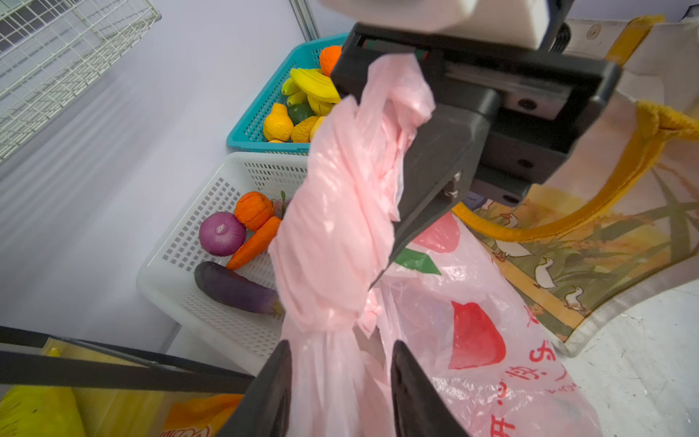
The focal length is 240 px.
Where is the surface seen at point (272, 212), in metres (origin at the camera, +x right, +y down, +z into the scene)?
(-0.131, -0.005, 0.454)

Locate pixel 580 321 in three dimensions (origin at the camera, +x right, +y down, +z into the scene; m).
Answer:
(0.245, 0.102, 0.253)

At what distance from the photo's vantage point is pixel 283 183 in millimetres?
452

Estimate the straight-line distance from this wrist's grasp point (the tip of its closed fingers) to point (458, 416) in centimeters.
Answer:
12.7

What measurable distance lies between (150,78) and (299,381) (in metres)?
0.49

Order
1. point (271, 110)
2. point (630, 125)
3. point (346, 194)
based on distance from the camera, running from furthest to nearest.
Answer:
point (271, 110), point (630, 125), point (346, 194)

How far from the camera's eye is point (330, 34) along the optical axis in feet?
2.15

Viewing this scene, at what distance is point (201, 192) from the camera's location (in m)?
0.45

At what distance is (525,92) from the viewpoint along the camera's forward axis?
0.08 m

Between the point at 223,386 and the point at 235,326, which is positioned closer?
the point at 223,386

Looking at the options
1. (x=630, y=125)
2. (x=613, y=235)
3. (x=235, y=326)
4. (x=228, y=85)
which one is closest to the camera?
(x=630, y=125)

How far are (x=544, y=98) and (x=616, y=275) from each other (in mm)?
247

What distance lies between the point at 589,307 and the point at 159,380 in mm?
393

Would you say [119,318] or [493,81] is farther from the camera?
[119,318]

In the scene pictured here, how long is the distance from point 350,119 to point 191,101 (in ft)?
1.59

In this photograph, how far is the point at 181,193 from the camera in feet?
1.47

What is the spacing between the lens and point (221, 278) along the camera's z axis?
0.40 m

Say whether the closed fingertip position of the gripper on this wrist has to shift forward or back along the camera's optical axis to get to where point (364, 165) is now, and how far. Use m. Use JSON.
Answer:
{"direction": "back", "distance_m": 0.019}

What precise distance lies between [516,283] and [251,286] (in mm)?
359

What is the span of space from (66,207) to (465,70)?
0.47 metres

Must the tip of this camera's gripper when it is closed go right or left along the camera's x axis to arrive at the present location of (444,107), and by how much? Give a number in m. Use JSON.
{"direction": "right", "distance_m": 0.037}

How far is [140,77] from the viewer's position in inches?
14.75

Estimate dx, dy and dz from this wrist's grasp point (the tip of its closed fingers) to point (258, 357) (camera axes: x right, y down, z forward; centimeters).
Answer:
(-8.6, 8.5, 15.8)

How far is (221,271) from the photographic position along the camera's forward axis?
1.327ft

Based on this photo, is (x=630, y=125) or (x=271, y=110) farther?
(x=271, y=110)

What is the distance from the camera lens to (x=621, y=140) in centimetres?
15.9

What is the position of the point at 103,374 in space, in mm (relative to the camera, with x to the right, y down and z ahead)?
(-147, 92, 151)
